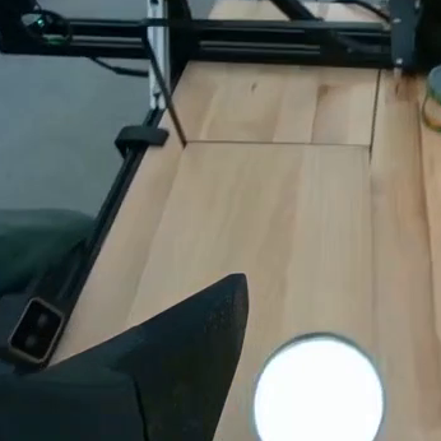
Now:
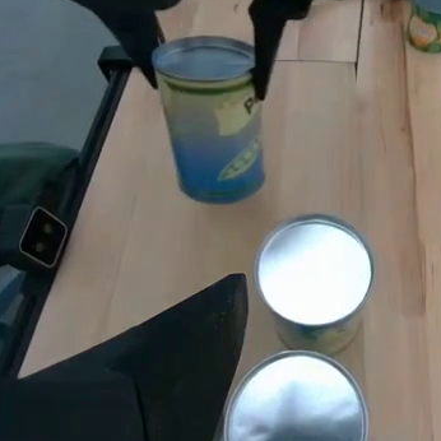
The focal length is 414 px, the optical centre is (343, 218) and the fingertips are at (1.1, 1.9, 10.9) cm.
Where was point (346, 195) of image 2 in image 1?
[359, 278]
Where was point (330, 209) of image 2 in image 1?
[340, 302]
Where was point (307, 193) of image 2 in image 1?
[316, 283]
